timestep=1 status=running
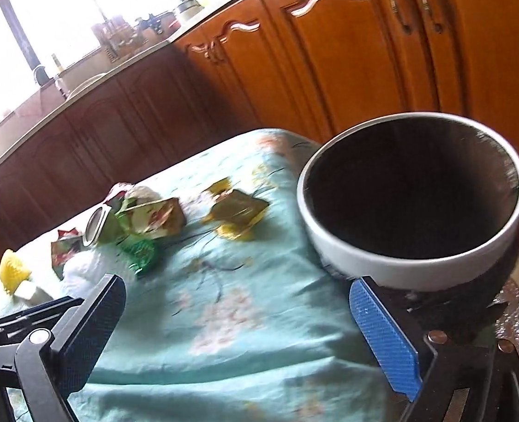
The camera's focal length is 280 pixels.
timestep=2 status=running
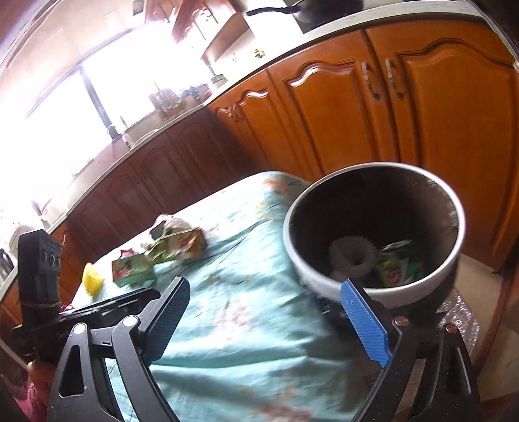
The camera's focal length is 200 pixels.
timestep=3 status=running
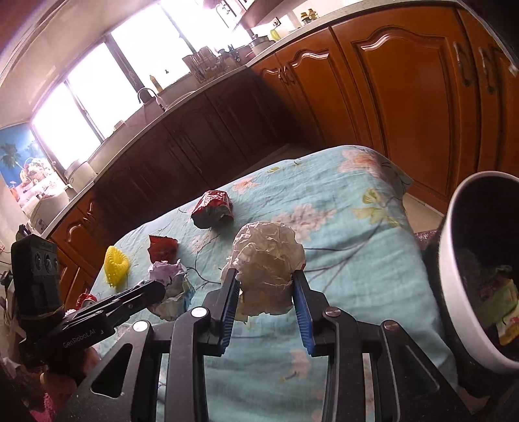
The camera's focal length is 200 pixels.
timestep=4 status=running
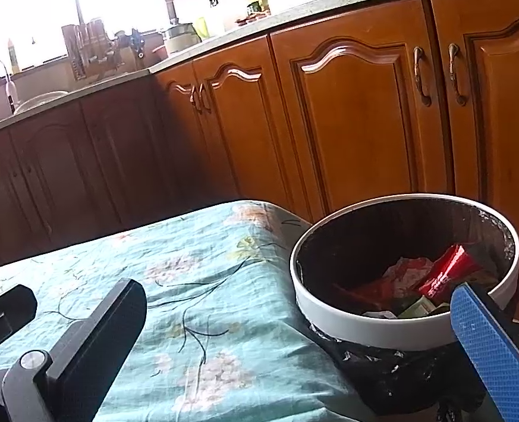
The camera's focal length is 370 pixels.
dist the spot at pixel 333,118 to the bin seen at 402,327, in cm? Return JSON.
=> {"answer_cm": 68.0}
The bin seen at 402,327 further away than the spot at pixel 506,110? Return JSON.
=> {"answer": false}
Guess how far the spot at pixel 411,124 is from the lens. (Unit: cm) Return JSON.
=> {"answer_cm": 66.2}
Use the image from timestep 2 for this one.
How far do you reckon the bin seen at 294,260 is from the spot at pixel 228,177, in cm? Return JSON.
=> {"answer_cm": 154.5}
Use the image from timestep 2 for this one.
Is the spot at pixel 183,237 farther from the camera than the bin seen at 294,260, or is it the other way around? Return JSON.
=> {"answer": "spot at pixel 183,237"}
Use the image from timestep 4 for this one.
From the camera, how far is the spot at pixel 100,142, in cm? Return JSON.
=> {"answer_cm": 150.8}
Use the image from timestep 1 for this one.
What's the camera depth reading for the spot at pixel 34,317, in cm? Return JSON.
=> {"answer_cm": 15.9}
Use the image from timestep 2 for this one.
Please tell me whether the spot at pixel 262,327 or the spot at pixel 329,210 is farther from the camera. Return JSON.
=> {"answer": "spot at pixel 329,210"}
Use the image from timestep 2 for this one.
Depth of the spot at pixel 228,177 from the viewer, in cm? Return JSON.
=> {"answer_cm": 166.2}
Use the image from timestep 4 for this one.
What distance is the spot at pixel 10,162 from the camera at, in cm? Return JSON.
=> {"answer_cm": 131.2}
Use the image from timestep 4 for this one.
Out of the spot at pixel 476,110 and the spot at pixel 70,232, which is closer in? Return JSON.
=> {"answer": "spot at pixel 476,110"}
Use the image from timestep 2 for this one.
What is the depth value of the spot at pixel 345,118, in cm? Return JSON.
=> {"answer_cm": 56.5}
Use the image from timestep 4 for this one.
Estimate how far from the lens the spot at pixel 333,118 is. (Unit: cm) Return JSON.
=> {"answer_cm": 82.3}
